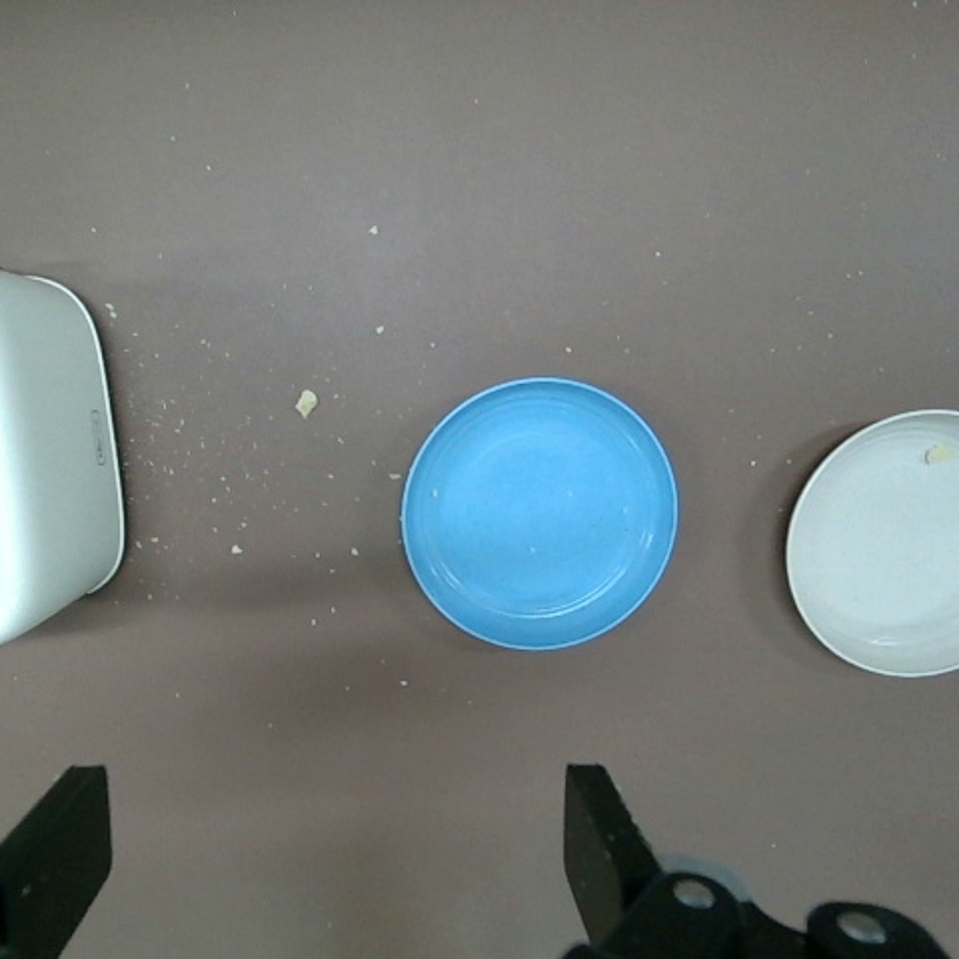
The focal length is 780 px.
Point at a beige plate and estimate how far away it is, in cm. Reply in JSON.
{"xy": [906, 546], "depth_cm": 56.1}
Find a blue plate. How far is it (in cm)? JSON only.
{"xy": [540, 512], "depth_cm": 57.6}
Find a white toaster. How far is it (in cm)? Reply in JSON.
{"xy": [44, 428], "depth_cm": 45.2}
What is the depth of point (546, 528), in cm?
57.8
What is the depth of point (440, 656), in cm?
59.7
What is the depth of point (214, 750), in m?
0.608
